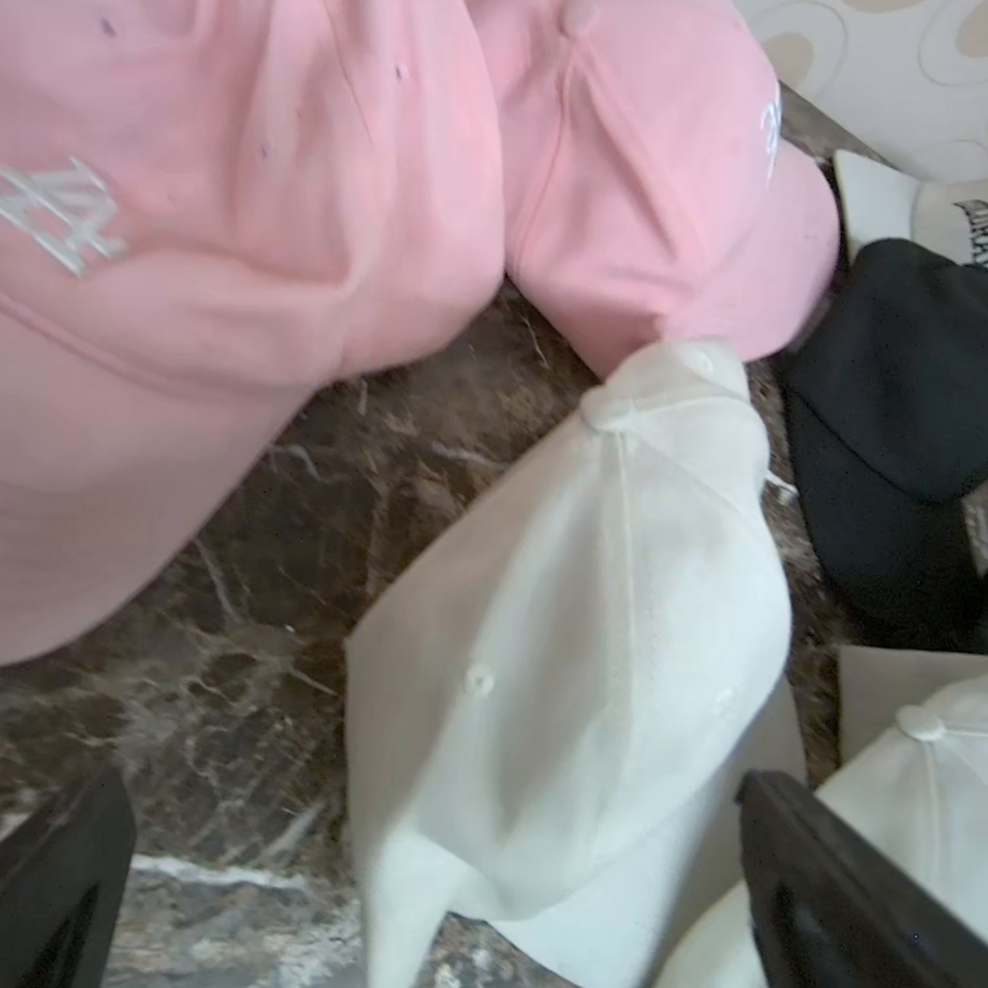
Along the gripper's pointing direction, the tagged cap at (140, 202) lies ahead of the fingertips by 0.119 m.
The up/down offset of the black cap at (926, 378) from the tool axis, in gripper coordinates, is 0.034 m down.
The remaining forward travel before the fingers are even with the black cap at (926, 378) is 0.251 m.
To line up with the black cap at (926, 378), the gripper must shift right.
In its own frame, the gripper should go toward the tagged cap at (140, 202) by 0.079 m to the left and 0.065 m up.
